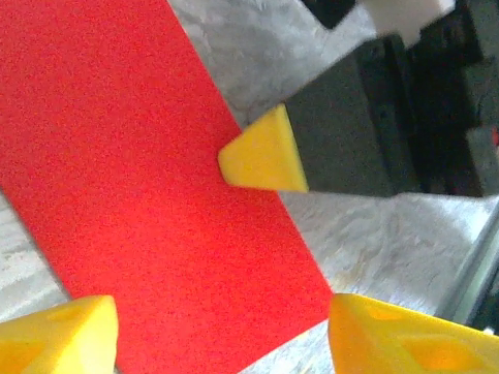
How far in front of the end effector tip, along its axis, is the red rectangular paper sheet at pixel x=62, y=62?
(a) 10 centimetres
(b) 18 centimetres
a

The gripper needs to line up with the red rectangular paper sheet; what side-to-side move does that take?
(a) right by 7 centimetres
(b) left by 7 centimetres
b

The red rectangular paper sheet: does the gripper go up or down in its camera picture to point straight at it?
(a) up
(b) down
a

